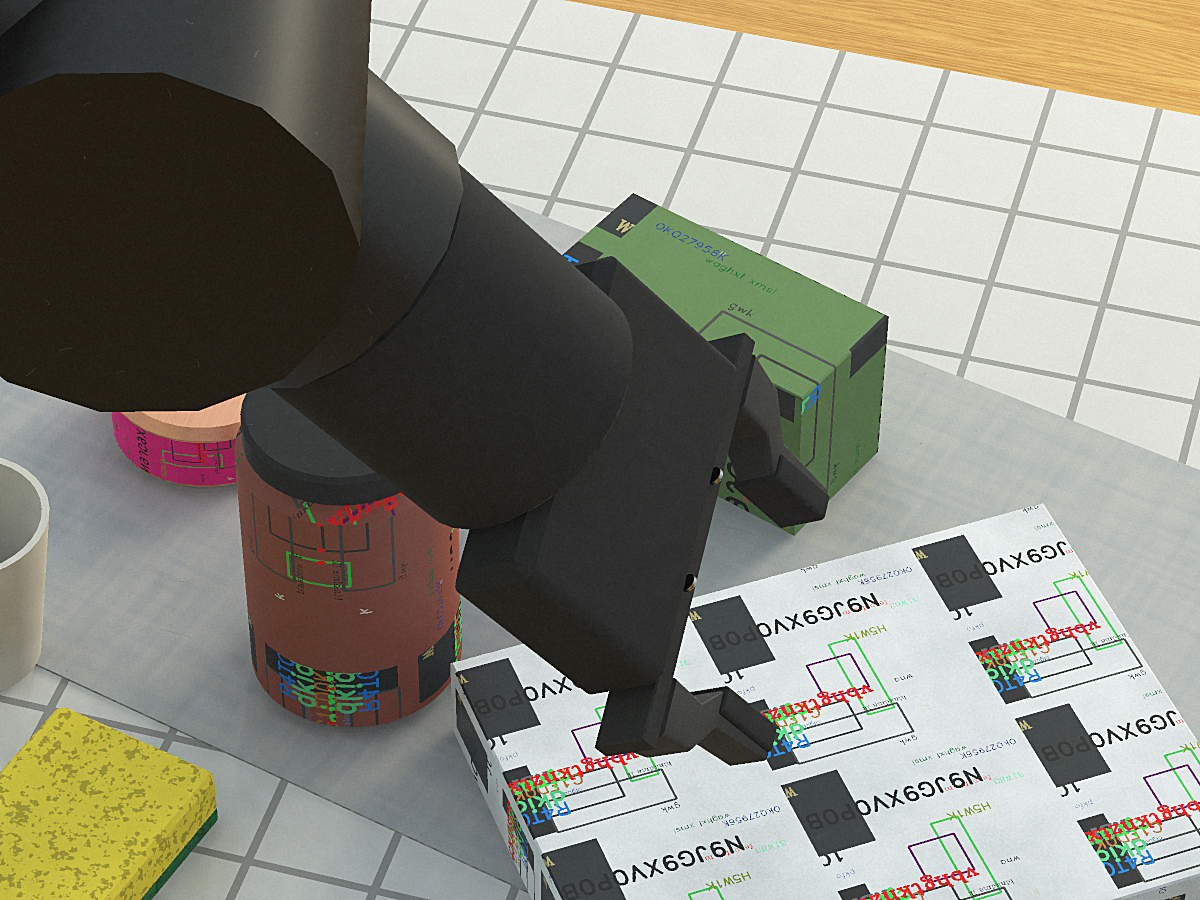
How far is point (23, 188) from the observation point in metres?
0.85

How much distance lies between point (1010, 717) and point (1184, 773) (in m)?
0.07

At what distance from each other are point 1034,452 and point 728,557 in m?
0.15

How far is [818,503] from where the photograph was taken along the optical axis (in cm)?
106.9

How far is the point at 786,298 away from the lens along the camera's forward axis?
158.4 centimetres

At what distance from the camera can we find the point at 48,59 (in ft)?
2.73

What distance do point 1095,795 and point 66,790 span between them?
39.5 centimetres

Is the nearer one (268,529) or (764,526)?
(268,529)

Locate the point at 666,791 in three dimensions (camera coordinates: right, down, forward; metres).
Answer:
(0.025, 0.130, 1.441)

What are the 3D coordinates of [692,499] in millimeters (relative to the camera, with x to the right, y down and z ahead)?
(25, 13, 1016)

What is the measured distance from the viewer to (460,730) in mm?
1501

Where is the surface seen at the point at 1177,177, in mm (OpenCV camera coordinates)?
(270, -127, 1768)

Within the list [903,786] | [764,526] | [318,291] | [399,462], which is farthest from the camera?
[764,526]

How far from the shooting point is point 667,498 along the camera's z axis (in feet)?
3.31

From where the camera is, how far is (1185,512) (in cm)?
160.8

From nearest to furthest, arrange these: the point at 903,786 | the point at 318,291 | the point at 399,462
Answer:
the point at 318,291 < the point at 399,462 < the point at 903,786

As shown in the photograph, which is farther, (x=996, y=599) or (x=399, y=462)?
(x=996, y=599)

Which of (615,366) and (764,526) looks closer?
(615,366)

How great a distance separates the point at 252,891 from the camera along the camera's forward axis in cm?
145.8

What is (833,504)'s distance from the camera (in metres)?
1.61

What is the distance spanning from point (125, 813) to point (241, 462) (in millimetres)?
142

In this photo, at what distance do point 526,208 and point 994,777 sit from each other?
426 millimetres

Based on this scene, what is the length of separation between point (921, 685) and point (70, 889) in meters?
0.34
